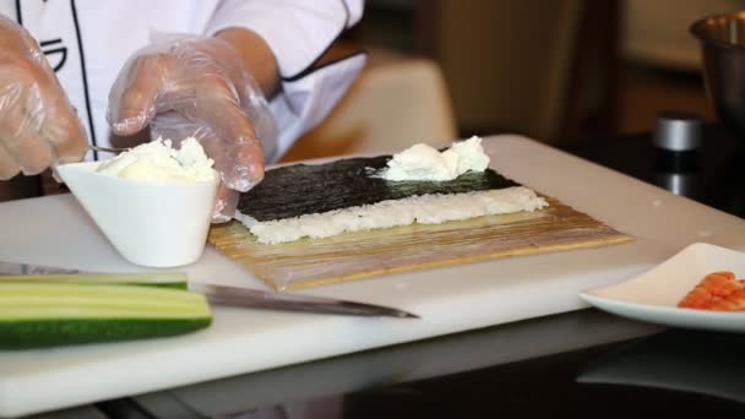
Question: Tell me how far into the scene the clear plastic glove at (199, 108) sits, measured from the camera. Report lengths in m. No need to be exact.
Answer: Approximately 1.19 metres.

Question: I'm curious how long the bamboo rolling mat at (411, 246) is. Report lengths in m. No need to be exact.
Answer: Best guess, 0.24 metres.

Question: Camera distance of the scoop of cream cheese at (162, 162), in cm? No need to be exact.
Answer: Estimated at 105 centimetres.

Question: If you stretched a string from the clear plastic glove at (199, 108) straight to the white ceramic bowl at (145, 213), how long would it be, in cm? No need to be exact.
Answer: About 16 centimetres.

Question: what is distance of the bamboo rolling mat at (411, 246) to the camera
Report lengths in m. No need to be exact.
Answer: 1.08 metres, roughly.

